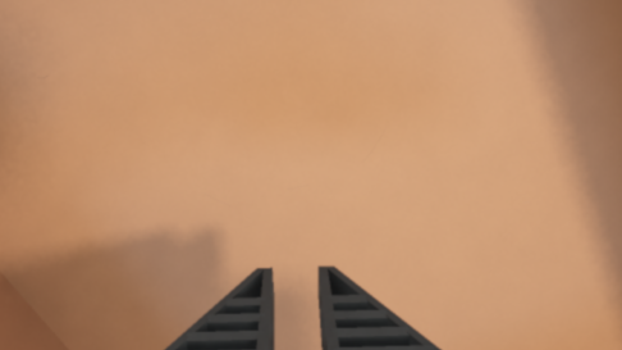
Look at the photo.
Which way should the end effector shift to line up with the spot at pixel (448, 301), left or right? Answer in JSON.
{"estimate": "right"}
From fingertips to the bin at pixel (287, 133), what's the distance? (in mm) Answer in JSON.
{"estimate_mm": 49}
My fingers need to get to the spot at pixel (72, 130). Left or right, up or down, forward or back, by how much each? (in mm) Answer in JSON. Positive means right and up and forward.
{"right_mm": -62, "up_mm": 11, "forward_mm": 50}
